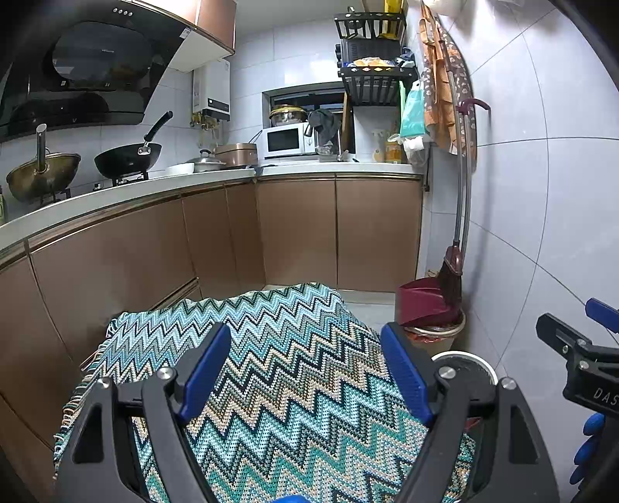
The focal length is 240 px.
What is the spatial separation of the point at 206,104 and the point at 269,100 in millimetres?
603

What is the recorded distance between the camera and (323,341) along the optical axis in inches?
16.85

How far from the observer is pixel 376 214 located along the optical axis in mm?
1175

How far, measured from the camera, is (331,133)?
1391 mm

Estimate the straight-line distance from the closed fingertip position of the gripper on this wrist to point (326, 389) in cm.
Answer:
25.1

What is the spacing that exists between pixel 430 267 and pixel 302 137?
1254 mm

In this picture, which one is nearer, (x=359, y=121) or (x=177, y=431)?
(x=177, y=431)

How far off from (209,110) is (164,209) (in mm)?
1148

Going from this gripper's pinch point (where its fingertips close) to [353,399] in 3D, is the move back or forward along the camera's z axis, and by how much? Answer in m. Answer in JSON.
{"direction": "forward", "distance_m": 0.168}

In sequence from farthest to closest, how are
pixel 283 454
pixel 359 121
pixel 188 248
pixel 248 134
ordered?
pixel 248 134, pixel 359 121, pixel 188 248, pixel 283 454

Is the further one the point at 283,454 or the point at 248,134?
the point at 248,134

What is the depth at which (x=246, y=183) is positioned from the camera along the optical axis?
3.831ft

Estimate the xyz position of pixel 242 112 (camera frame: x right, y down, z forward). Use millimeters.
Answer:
(-526, -1224, 1635)

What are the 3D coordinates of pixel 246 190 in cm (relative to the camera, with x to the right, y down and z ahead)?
(-31.6, -36.8, 118.1)

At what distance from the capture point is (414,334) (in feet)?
2.33

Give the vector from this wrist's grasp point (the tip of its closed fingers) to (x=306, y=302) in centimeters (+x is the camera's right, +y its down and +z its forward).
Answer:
(-0.1, 6.4, 43.3)

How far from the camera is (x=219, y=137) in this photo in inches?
67.16

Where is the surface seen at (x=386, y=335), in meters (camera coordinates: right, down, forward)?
(0.040, 0.037, 0.110)

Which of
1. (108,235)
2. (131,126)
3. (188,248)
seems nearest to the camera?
(108,235)

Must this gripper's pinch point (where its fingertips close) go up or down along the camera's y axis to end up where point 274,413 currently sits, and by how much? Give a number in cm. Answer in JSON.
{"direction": "down", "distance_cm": 18.0}

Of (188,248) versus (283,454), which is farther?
(188,248)

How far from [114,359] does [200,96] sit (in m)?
1.67

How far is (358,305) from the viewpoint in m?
1.35

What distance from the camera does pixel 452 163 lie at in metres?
0.81

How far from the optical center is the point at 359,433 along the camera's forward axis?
0.796 feet

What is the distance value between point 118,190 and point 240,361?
530 millimetres

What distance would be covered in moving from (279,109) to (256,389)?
6.199ft
